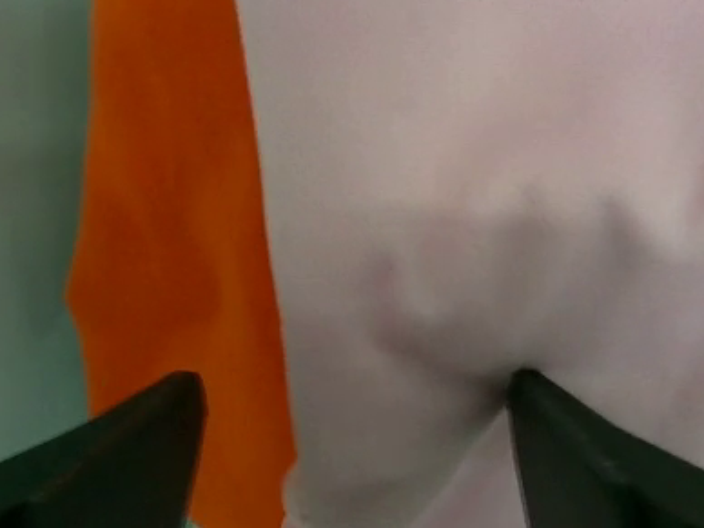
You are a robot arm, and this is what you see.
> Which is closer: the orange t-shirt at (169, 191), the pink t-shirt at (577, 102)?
The pink t-shirt.
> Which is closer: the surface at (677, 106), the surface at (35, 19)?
The surface at (677, 106).
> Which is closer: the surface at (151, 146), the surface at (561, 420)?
The surface at (561, 420).
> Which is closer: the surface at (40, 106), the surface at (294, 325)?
The surface at (294, 325).
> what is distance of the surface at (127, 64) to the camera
About 157 mm.
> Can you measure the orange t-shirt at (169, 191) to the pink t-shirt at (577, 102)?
About 88 mm.
